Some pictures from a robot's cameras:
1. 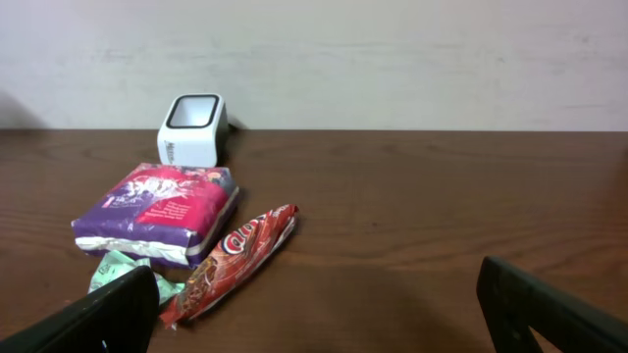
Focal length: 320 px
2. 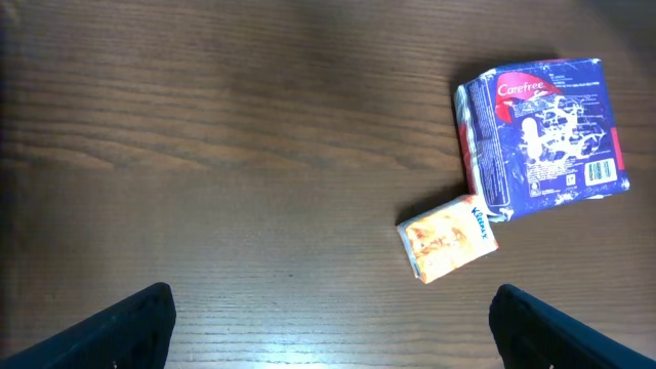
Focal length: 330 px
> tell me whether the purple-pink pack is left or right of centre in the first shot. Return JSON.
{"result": "left"}
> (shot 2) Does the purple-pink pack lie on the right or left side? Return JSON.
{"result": "right"}
